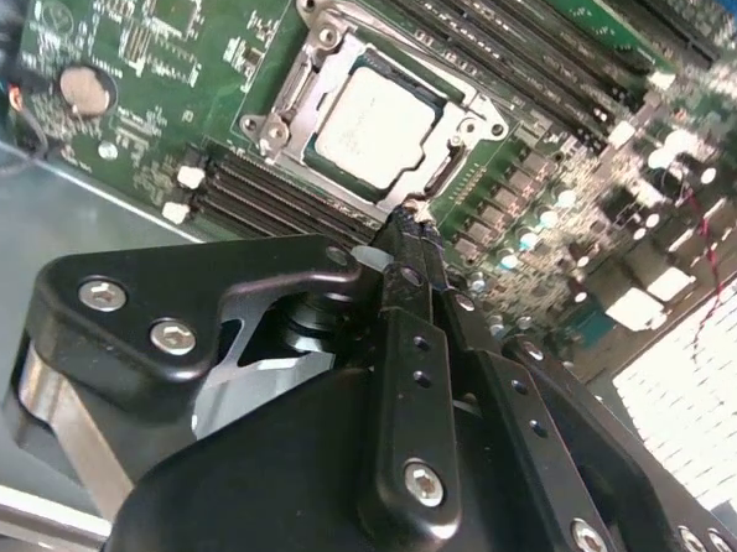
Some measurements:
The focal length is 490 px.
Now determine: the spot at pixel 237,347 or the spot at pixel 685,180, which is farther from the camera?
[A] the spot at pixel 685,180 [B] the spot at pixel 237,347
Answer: [A] the spot at pixel 685,180
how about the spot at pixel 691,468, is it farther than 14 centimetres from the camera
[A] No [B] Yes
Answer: [B] Yes
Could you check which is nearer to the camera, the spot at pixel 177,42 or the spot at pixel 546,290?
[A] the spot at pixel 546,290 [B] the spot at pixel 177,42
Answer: [B] the spot at pixel 177,42
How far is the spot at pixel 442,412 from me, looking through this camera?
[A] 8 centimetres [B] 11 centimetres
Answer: [A] 8 centimetres
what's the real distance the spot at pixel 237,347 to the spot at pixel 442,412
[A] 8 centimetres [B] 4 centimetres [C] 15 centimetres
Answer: [B] 4 centimetres
